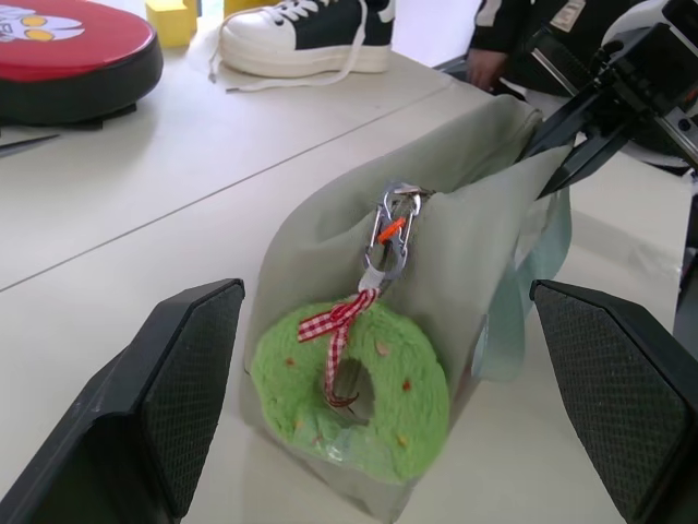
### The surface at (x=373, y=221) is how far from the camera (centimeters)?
14.5

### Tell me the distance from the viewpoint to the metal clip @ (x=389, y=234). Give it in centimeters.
13.8

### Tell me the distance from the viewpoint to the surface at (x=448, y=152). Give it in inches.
8.1

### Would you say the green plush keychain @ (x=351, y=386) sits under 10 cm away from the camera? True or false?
false

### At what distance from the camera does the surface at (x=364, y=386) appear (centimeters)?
14.5

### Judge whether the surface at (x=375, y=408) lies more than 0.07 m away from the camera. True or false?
true

